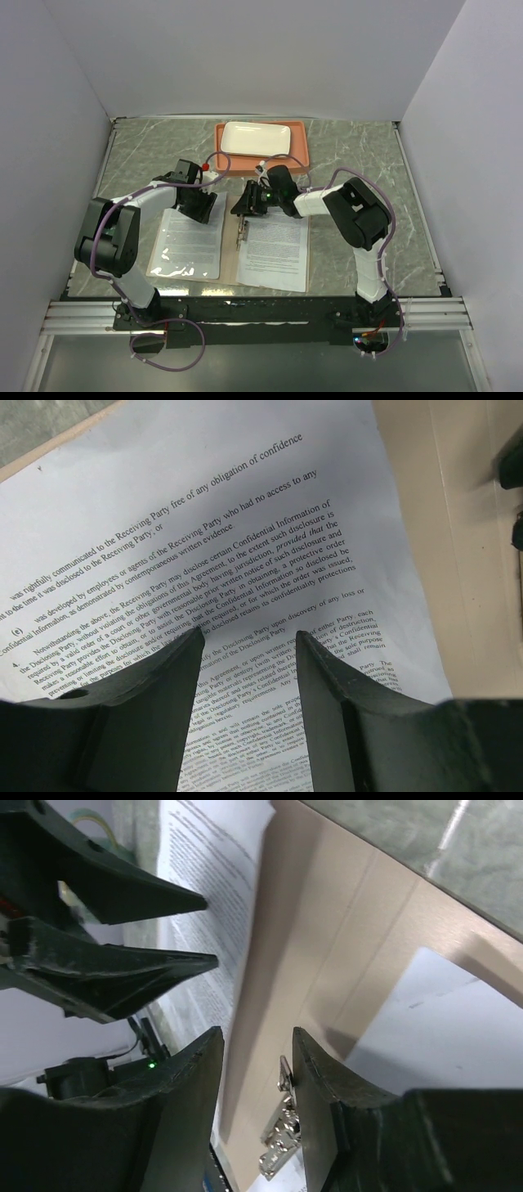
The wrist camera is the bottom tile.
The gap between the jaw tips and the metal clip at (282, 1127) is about 7.2 centimetres.
